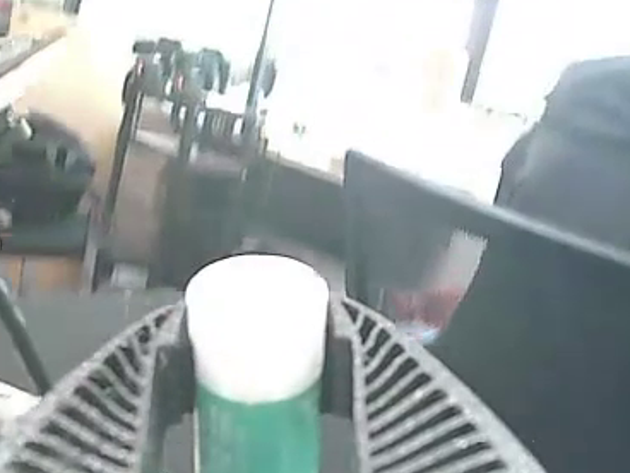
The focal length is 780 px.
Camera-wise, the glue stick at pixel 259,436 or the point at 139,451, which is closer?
The point at 139,451, by the look of it.
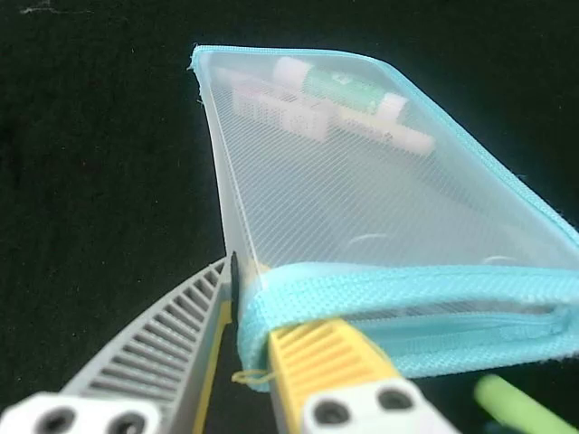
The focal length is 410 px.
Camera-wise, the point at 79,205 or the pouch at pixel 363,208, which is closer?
The pouch at pixel 363,208, by the look of it.
